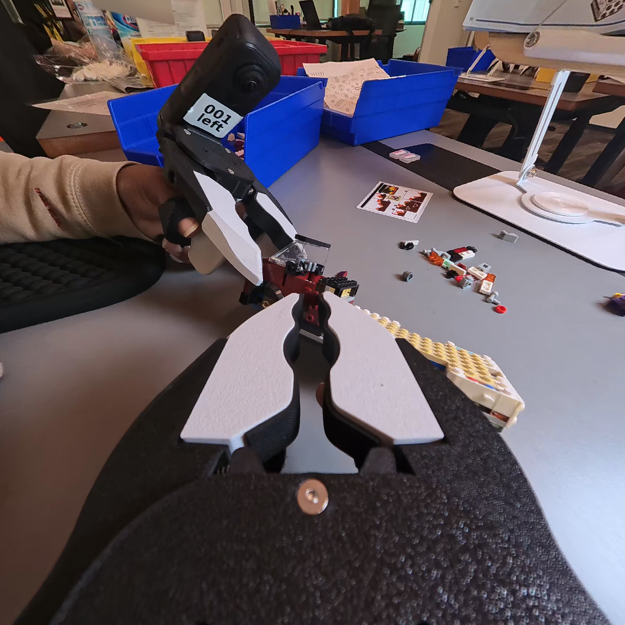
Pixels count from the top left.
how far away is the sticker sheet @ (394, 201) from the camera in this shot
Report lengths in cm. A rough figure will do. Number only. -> 37
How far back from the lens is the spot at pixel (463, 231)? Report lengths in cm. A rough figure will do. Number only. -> 32
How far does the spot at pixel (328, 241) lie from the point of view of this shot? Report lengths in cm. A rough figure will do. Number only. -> 31
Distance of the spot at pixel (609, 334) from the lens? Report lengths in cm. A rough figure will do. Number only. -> 22
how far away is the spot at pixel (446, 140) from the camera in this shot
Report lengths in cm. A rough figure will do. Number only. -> 56
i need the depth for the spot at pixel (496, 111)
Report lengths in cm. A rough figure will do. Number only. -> 139
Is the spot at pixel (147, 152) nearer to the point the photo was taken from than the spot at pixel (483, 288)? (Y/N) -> N
